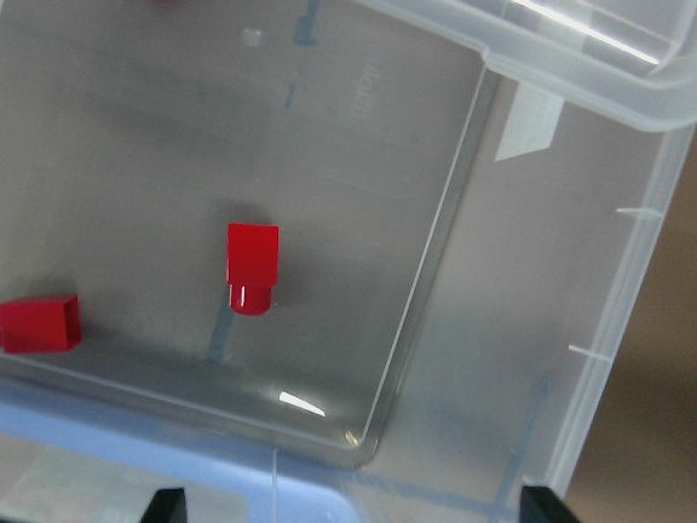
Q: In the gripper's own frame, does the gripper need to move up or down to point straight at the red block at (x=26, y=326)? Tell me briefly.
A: Shift up.
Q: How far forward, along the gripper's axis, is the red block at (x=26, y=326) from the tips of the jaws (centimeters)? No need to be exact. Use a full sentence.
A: The fingertips would draw even with the red block at (x=26, y=326) after a forward move of 17 cm.
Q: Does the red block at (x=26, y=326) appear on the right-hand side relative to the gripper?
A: nope
